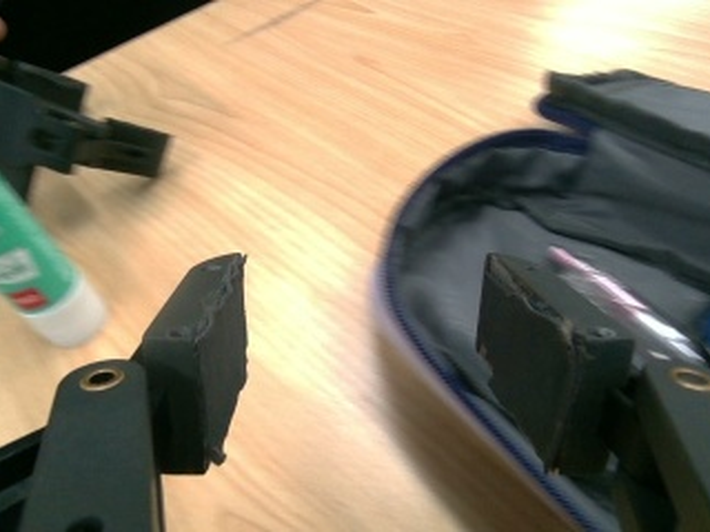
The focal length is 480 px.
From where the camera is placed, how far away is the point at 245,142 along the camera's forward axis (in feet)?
0.86

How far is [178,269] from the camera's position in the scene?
0.21m

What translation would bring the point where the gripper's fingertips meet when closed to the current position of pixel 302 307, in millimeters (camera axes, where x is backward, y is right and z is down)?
(-80, -23, 10)

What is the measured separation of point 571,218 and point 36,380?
221 mm

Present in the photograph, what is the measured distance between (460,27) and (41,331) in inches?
11.90

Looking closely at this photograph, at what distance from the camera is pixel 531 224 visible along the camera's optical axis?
0.20m

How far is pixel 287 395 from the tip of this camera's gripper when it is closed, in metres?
0.07

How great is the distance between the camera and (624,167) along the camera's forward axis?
191mm

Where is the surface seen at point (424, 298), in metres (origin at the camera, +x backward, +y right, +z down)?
(-0.171, 0.024, 0.011)

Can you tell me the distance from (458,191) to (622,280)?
0.07m

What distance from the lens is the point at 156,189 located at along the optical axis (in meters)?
0.25

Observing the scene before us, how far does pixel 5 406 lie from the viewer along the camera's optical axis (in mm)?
174

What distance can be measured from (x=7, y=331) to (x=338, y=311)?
14.1cm

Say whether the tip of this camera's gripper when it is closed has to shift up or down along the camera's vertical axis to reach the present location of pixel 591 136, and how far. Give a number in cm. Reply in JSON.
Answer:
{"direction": "up", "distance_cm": 5.8}

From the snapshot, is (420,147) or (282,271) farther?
(420,147)

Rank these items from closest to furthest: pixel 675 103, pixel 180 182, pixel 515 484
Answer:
1. pixel 515 484
2. pixel 675 103
3. pixel 180 182

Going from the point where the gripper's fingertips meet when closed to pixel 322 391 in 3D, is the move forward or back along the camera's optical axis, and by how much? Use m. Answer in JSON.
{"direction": "forward", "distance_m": 0.057}

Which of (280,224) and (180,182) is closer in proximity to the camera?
(280,224)

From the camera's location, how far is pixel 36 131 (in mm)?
182

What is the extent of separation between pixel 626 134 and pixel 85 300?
21.6cm

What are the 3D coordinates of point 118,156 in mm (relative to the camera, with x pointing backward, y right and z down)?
(-219, -111, -52)

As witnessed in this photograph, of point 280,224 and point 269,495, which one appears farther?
point 280,224

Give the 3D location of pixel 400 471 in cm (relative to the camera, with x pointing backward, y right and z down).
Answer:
(-15.2, 1.4, 6.4)

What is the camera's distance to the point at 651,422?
6.4cm

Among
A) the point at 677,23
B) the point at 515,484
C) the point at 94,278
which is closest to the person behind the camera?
the point at 515,484

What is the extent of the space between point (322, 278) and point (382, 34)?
0.21 m

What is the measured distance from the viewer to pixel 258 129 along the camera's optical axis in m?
0.27
